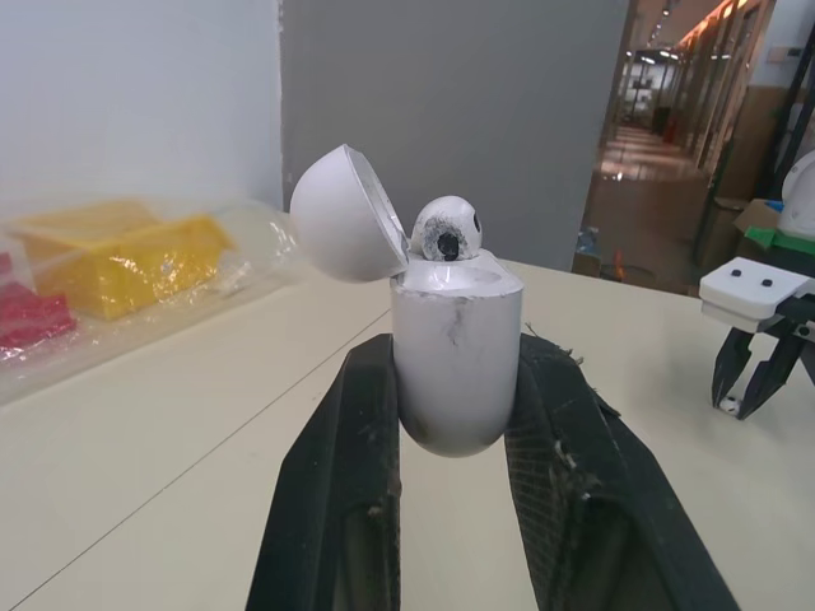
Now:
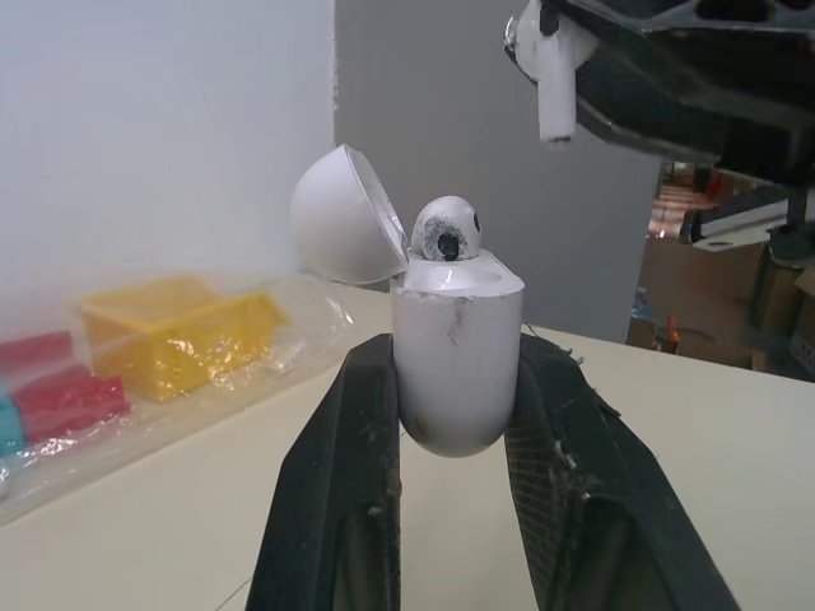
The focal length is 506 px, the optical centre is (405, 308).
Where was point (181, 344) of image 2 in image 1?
[124, 262]
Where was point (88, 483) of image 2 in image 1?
[38, 389]
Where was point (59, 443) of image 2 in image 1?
[6, 351]
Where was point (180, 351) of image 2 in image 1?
[123, 269]
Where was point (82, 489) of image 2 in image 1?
[32, 394]
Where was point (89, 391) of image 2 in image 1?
[33, 305]
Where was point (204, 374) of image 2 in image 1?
[149, 291]
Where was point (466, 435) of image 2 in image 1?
on the gripper
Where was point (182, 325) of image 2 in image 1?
[125, 244]
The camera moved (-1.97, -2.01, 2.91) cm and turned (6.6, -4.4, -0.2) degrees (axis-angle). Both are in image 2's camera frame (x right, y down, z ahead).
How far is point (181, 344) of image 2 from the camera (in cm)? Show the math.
Match in image 1: (124, 262)
Lens distortion: small
Without the rotation = (124, 262) rotated by (-6.6, 4.4, 0.2) degrees = (174, 320)
Shift in y = 320 - 344 = -24 px
Pixels from centre = 320 - 308 = 12 px
Depth = (focal length * move down - pixels from centre * move ahead) / shift = (506 * (-2.01) - 12 * 2.91) / (-24) = (-1017.06 - 34.92) / (-24) = -1051.98 / (-24) = 43.8 cm
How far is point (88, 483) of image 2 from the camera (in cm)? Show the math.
Match in image 1: (38, 389)
Lens distortion: small
Without the rotation = (38, 389) rotated by (-6.6, 4.4, 0.2) degrees = (86, 443)
Shift in y = 443 - 483 = -40 px
Pixels from centre = 443 - 308 = 135 px
Depth = (focal length * move down - pixels from centre * move ahead) / shift = (506 * (-2.01) - 135 * 2.91) / (-40) = (-1017.06 - 392.85) / (-40) = -1409.91 / (-40) = 35.2 cm
